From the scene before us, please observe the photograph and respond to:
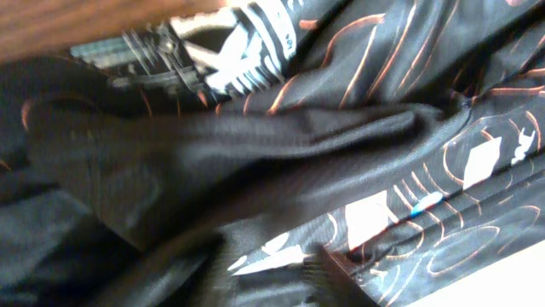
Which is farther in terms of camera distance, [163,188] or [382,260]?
[382,260]

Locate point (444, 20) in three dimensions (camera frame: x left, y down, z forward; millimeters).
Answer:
(-63, -49, 101)

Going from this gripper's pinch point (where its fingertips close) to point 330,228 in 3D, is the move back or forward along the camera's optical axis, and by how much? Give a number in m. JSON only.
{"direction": "forward", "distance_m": 0.062}

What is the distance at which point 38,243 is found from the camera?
9.4cm

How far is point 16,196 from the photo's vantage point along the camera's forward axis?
8.9 cm

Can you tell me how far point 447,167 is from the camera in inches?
6.17

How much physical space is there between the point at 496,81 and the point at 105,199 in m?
0.143

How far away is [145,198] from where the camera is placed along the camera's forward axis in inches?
3.49

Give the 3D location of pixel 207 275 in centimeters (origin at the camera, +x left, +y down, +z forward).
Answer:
(1.7, 3.0, 6.9)

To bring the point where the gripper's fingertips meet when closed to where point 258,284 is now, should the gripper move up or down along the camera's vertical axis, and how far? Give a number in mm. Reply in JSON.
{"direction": "down", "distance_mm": 41}

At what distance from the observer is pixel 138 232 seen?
0.304 feet

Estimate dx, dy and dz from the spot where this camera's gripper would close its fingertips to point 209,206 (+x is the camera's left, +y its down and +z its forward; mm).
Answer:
(21, -15, 1)

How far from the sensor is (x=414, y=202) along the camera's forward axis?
16.5 cm

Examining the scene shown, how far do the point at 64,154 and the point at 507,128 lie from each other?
205 millimetres

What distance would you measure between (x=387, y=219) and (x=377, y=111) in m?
0.093

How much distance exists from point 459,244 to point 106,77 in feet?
0.807

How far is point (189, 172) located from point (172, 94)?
26 mm

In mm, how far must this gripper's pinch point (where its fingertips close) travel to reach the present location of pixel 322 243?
74

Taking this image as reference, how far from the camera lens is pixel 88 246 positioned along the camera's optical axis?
0.102 metres

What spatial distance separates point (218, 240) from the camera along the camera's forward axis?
8.8 centimetres

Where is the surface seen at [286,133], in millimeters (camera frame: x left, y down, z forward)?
(-4, -7, 92)

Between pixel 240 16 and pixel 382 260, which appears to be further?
pixel 382 260

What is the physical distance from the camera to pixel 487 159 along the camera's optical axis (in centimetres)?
16.3

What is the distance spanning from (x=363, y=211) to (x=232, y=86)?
0.357ft

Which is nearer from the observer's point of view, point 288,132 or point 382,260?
point 288,132
